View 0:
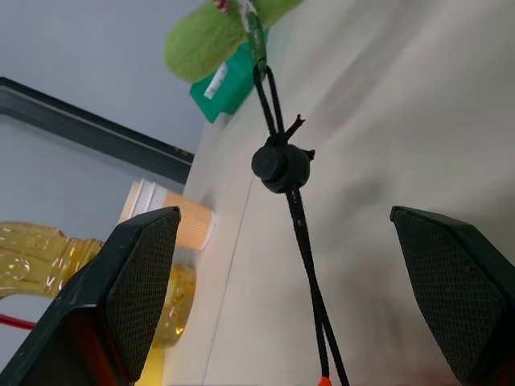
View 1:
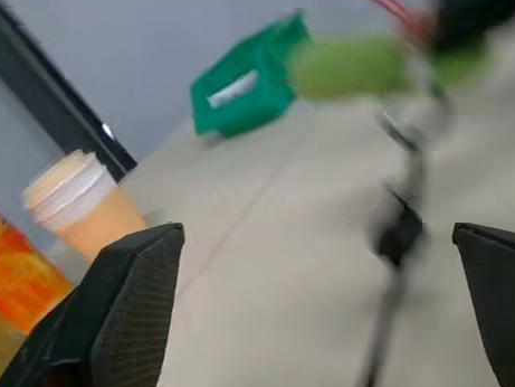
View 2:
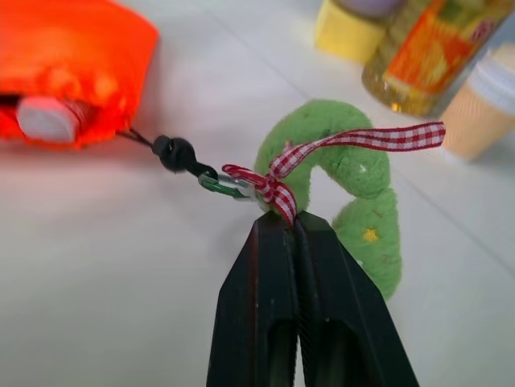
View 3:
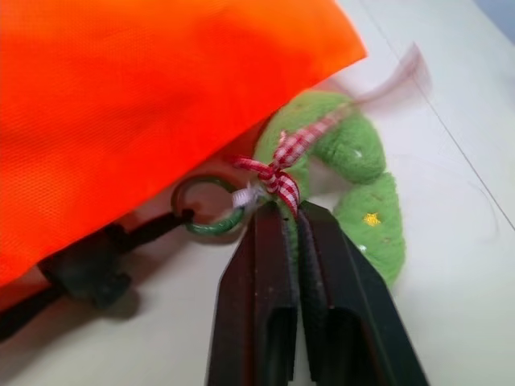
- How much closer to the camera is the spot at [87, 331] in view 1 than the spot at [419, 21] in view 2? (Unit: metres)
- 0.260 metres.
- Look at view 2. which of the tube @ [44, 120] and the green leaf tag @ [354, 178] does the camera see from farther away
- The tube.
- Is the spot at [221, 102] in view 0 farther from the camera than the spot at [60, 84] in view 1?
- No.
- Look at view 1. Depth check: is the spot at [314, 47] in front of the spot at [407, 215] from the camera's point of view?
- No.
